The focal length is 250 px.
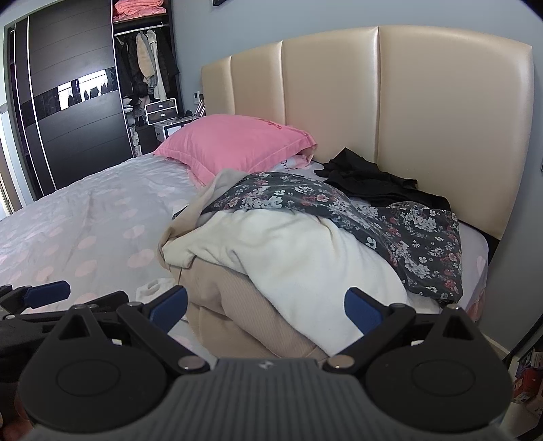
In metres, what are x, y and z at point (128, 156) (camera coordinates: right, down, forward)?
(-1.373, -0.706, 2.143)

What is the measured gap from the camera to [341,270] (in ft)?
0.862

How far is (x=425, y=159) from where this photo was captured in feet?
1.891

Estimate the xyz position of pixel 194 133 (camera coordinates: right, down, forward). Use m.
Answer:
(-0.308, -0.397, 0.971)

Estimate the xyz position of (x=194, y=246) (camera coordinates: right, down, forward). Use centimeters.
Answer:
(-9.8, 2.2, 32.8)

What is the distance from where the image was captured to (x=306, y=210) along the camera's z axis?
12.78 inches

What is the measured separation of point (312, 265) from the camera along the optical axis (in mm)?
262

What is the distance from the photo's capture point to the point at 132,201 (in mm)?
823

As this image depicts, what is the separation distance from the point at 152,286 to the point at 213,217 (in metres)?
0.190

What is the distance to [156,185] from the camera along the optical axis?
3.041 feet

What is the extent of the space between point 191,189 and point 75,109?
75.76 inches

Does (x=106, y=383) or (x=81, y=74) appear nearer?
(x=106, y=383)

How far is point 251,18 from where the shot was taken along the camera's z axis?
100.2 cm

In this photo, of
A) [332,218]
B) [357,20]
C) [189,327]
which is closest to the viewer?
[332,218]

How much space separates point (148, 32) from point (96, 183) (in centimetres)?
187.5

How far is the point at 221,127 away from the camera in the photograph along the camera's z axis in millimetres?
937

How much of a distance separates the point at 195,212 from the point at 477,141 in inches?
25.39

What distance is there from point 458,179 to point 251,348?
62.2 cm

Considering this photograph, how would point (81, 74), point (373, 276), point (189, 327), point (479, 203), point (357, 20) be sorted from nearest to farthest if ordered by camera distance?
point (373, 276) < point (189, 327) < point (479, 203) < point (357, 20) < point (81, 74)

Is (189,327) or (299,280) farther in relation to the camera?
(189,327)

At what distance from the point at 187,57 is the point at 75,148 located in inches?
51.80

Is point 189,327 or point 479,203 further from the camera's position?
point 479,203

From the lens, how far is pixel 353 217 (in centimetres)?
32.6
